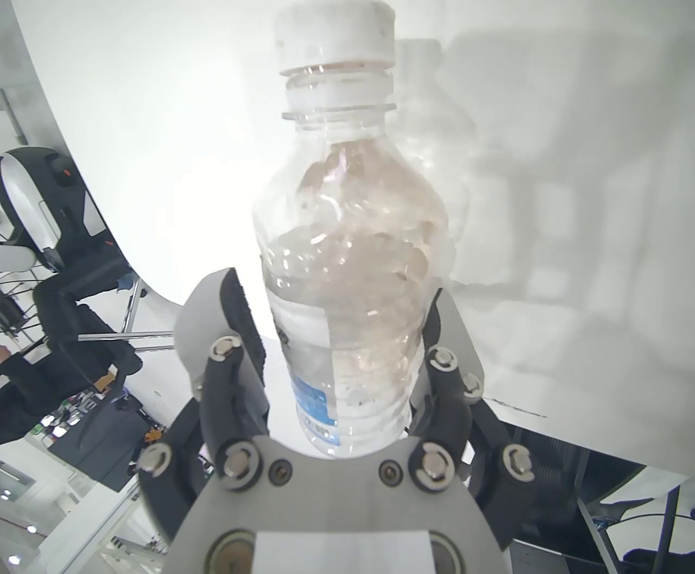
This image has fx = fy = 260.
In three-dimensional space, how far apart are the spot at x=249, y=66 and the spot at x=437, y=195 in meters?
0.096 metres

How far is the spot at x=248, y=428 from where the picture was taken in meters?
0.070 metres

What's the length of the vector from the spot at x=106, y=123 to the spot at x=248, y=428 in meters?
0.219 metres

